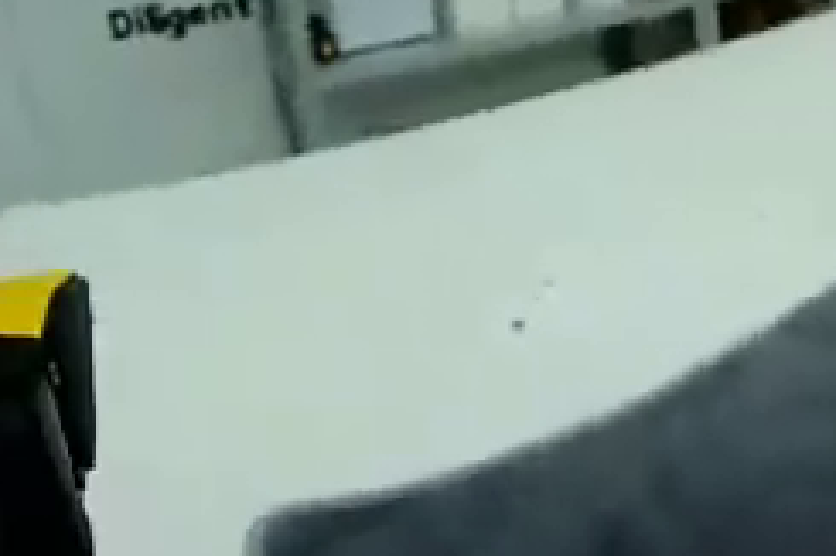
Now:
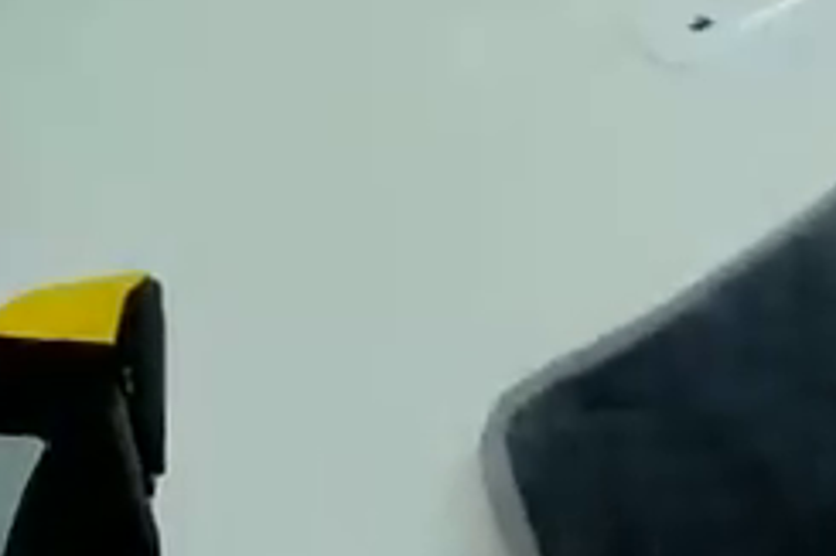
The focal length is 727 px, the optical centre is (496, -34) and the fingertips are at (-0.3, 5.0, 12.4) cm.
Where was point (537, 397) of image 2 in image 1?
[297, 517]
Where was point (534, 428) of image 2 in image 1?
[289, 536]
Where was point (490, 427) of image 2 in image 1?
[254, 529]
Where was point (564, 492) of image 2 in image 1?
out of view
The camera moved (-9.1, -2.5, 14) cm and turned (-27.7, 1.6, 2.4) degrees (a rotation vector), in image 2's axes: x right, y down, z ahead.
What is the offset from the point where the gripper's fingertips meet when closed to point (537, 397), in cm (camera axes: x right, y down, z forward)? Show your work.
Match in image 1: (297, 517)
Lens distortion: too large to triangulate
Estimated depth ≈ 19.6 cm
Right of the camera ≈ 1.3 cm
Down from the camera ≈ 13.4 cm
From the fingertips = (right, down, depth) − fingertips = (1.3, 13.4, 19.6) − (-0.3, 5.0, 12.4) = (1.6, 8.4, 7.2) cm
Is that point where the fingertips would close? no
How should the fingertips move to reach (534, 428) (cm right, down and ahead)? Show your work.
Match in image 1: (289, 536)
Lens distortion: too large to triangulate
Estimated depth ≈ 18.7 cm
Right of the camera ≈ 1.1 cm
Down from the camera ≈ 14.0 cm
From the fingertips = (right, down, depth) − fingertips = (1.1, 14.0, 18.7) − (-0.3, 5.0, 12.4) = (1.4, 9.0, 6.3) cm
Is that point where the fingertips would close? no
